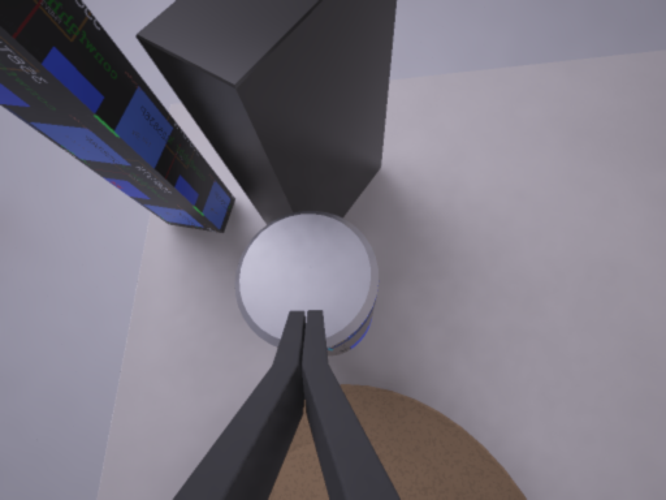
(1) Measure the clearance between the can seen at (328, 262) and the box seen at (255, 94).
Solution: Approx. 1.1 cm.
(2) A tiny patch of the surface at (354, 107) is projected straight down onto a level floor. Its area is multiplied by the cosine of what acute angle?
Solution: Approx. 90 degrees.
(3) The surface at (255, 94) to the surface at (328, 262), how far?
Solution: Approx. 8.0 cm.
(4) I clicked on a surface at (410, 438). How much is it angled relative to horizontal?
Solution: Approx. 19 degrees.
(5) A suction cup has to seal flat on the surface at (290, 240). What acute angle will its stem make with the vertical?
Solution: Approx. 0 degrees.
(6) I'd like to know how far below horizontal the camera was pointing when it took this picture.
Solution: Approx. 69 degrees.
